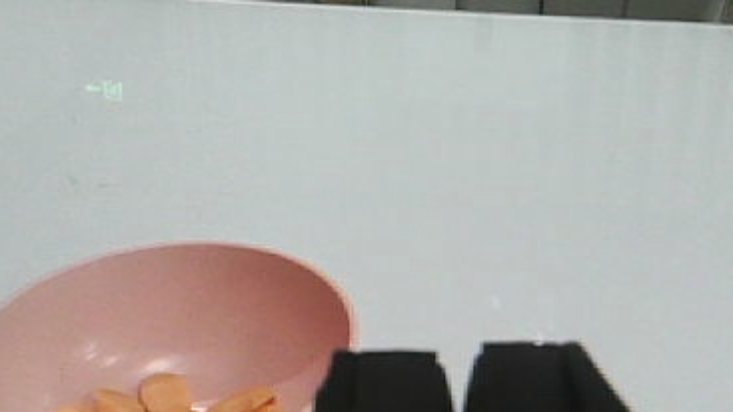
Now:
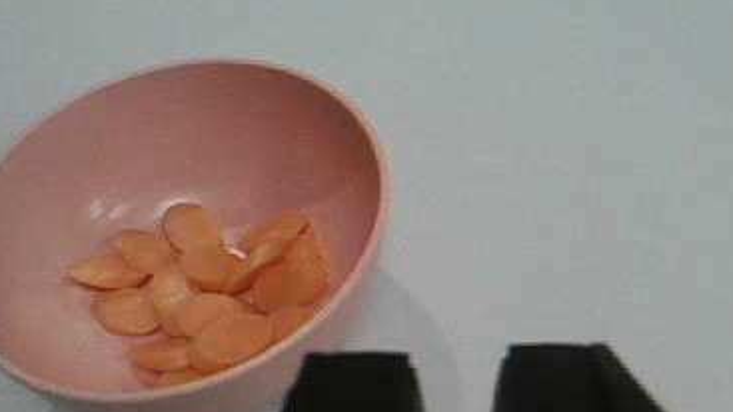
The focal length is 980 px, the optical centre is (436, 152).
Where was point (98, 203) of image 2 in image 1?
[94, 348]
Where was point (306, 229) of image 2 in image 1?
[273, 401]
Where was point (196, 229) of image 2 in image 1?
[170, 394]
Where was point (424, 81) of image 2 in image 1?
[391, 310]
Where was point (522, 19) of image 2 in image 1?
[482, 274]
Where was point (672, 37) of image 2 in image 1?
[611, 300]
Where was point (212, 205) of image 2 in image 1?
[189, 375]
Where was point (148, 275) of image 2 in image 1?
out of view
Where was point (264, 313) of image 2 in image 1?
out of view
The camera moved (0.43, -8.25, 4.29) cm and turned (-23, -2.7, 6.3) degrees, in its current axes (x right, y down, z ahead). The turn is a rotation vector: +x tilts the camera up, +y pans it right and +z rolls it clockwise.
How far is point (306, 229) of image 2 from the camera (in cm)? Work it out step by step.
Same point in image 1: (273, 401)
Lens distortion: small
Corrected for the turn = (273, 401) rotated by (23, 2.7, -6.3) degrees = (330, 15)
Shift in y = 15 - 229 = -214 px
Pixels from centre = 15 - 152 = -137 px
Depth = (focal length × move down - pixels from centre × move ahead) / shift = (980 × (-8.25) - (-137) × 4.29) / (-214) = (-8085 - (-587.73)) / (-214) = -7497.27 / (-214) = 35.0 cm
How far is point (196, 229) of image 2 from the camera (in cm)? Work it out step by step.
Same point in image 1: (170, 394)
Lens distortion: small
Corrected for the turn = (170, 394) rotated by (23, 2.7, -6.3) degrees = (230, 19)
Shift in y = 19 - 229 = -210 px
Pixels from centre = 19 - 152 = -133 px
Depth = (focal length × move down - pixels from centre × move ahead) / shift = (980 × (-8.25) - (-133) × 4.29) / (-210) = (-8085 - (-570.57)) / (-210) = -7514.43 / (-210) = 35.8 cm
